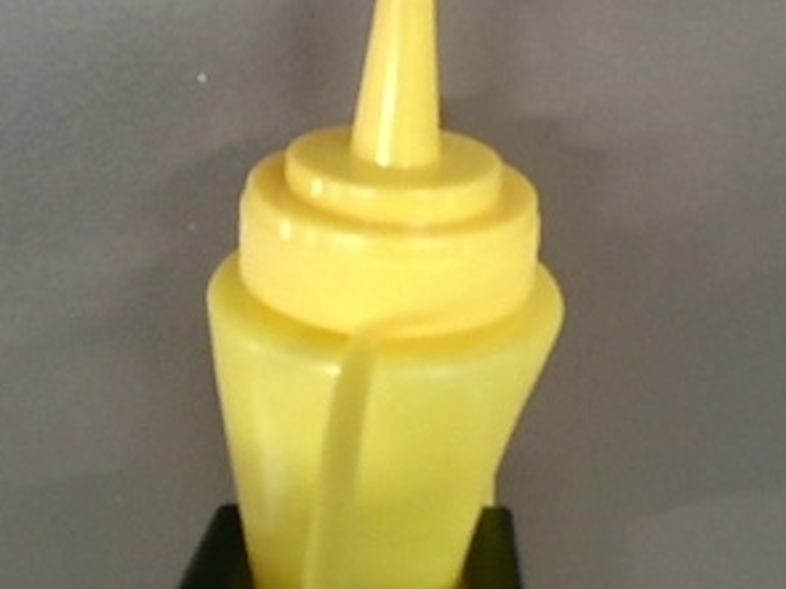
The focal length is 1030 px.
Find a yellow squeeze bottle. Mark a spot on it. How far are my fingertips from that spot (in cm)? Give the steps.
Where the fingertips would meet: pixel (367, 569), depth: about 16.4 cm
Yellow squeeze bottle: pixel (385, 302), depth: about 12.0 cm
Ahead = object depth - fingertip depth = 12.0 - 16.4 = -4.4 cm
Right of the fingertips: about 0.5 cm
Down from the fingertips: about -4.7 cm
Distance = sqrt(ahead^2 + right^2 + down^2) = sqrt((-4.4)^2 + 0.5^2 + (-4.7)^2) = 6.5 cm
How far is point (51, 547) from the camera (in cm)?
18.3
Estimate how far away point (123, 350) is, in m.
0.169
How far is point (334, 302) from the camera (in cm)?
12.1
